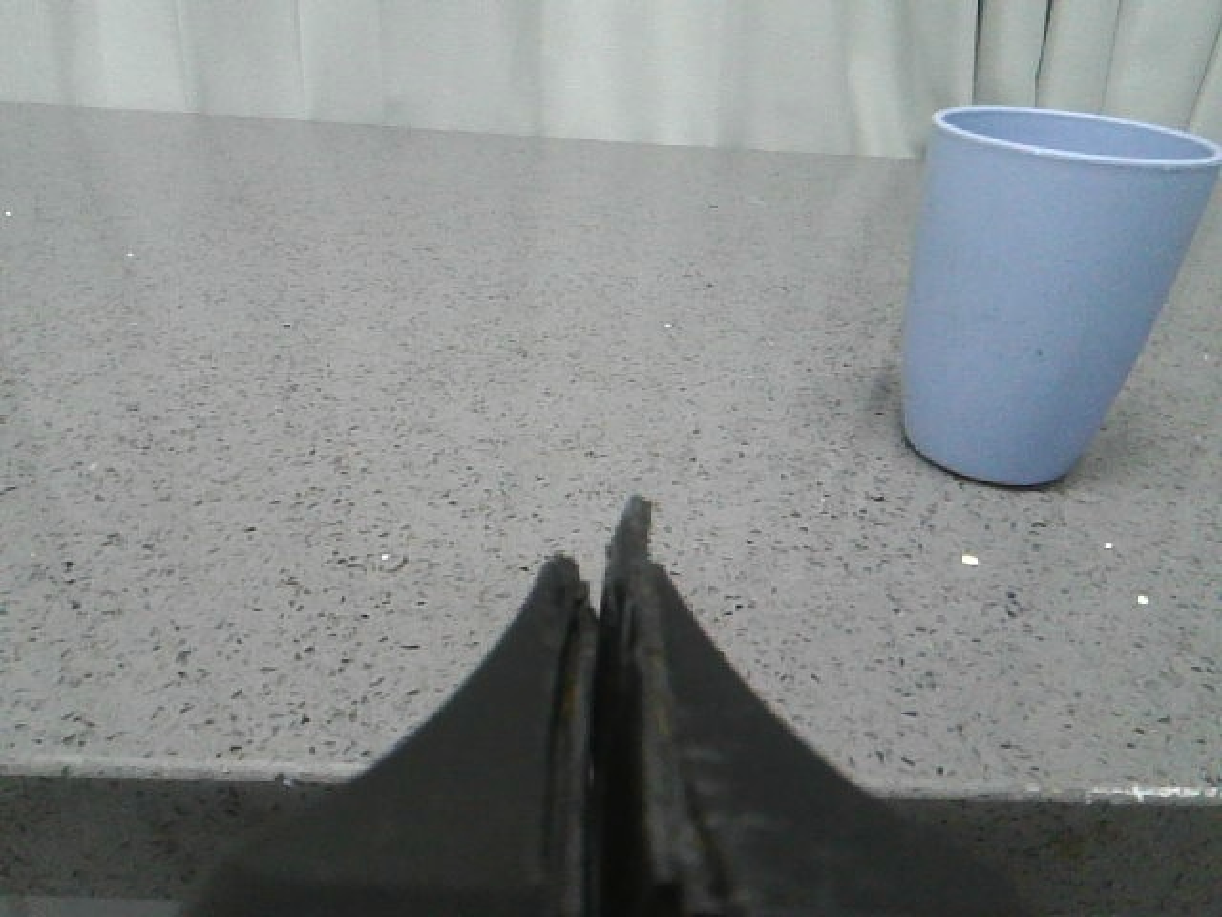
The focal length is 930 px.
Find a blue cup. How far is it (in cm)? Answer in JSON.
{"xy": [1041, 291], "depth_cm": 26.1}
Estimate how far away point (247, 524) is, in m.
0.257
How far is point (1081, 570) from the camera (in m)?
0.262
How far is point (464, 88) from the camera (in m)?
0.733
